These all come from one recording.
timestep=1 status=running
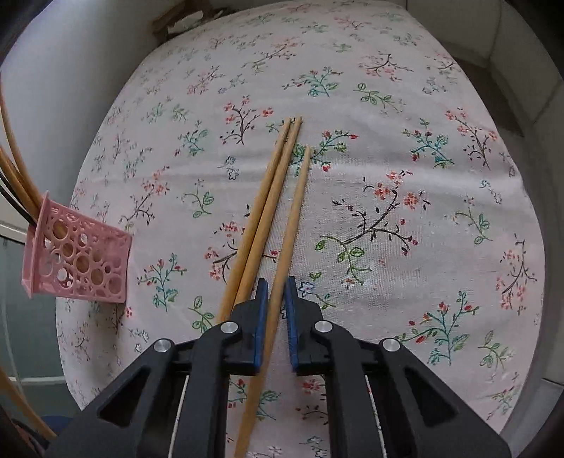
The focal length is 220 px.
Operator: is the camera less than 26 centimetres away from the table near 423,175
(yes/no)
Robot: yes
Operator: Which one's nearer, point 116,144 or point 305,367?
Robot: point 305,367
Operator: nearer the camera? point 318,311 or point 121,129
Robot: point 318,311
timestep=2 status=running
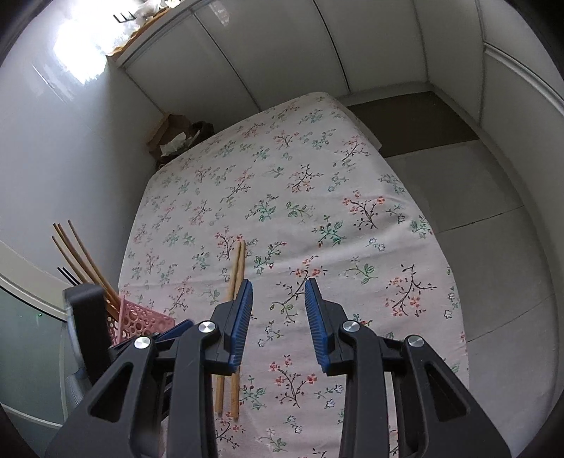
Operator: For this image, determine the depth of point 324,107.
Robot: roughly 38.1 centimetres
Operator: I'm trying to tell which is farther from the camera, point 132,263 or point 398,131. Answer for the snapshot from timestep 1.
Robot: point 132,263
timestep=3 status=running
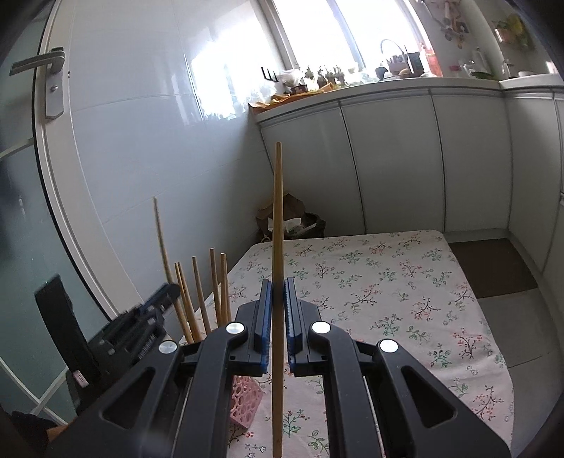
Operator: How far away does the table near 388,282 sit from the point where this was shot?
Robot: roughly 39.0 centimetres
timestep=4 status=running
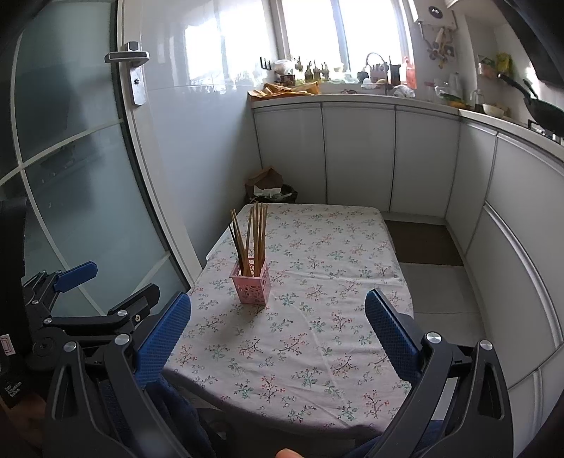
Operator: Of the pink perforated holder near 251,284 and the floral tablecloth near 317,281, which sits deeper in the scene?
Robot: the floral tablecloth
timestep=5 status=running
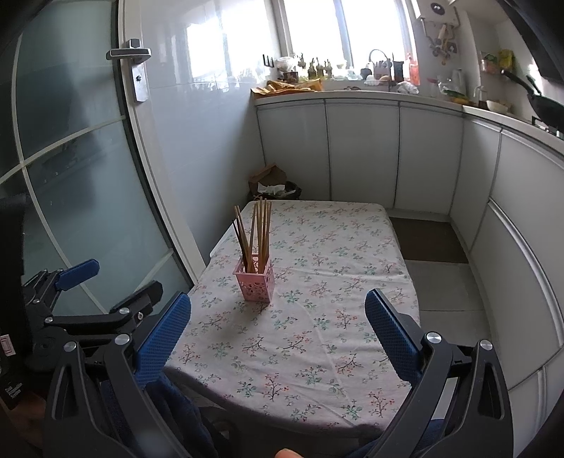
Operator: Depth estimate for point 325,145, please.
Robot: roughly 112.3 centimetres
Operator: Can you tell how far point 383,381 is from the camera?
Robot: roughly 30.5 centimetres
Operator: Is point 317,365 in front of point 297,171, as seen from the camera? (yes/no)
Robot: yes
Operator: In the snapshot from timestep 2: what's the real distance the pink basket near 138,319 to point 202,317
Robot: roughly 9.4 centimetres
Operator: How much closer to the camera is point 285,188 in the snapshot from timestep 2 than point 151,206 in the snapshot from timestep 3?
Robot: 17.6 centimetres
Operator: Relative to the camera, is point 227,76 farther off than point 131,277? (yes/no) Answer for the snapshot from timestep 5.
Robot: yes
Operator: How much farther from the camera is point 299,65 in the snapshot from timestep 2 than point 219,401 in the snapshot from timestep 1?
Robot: 61.4 centimetres
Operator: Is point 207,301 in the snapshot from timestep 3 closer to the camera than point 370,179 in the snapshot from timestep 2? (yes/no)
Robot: no
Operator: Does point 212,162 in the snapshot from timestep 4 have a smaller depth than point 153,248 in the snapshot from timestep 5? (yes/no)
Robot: no
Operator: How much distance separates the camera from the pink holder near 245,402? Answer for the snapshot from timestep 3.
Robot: roughly 21.5 centimetres
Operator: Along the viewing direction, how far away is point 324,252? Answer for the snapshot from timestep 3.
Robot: roughly 55.6 centimetres
